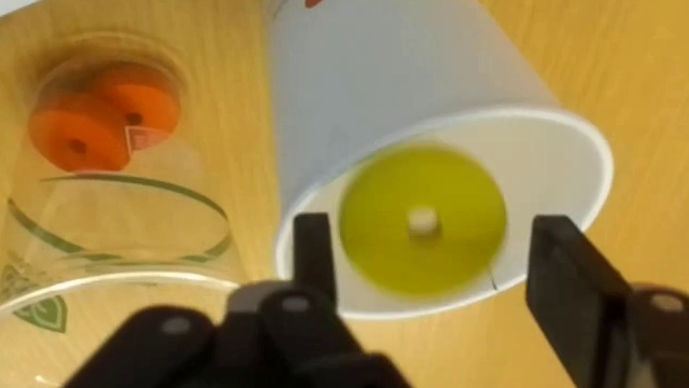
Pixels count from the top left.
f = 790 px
**Question:** In the image, to move the yellow circle to the white cup, is the direction down or up?
**Answer:** Up

**Question:** Is the yellow circle narrow enough for the robot's fingers, which open to 80 mm? Write 1 for yes and 0 for no.
**Answer:** 1

